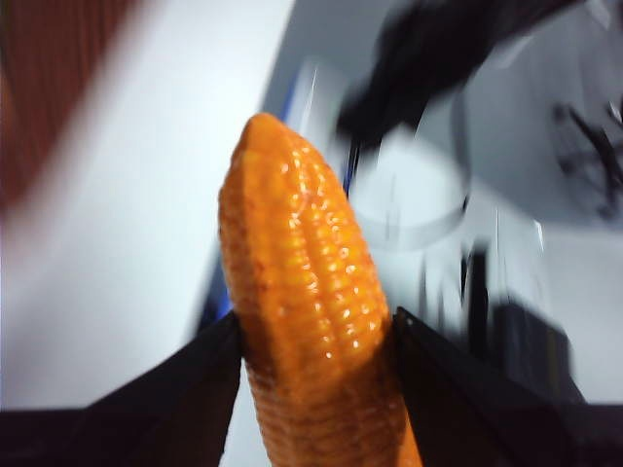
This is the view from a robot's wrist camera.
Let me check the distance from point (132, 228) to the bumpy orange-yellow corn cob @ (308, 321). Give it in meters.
0.253 m.

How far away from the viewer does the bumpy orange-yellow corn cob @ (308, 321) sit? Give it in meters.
0.107 m.

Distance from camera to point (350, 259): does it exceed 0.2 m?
No.

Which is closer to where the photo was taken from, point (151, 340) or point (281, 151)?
Point (281, 151).

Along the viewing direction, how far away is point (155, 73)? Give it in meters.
0.353 m.

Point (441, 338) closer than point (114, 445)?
No.

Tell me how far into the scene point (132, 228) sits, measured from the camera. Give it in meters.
0.321 m.

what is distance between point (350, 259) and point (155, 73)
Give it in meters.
0.307 m.

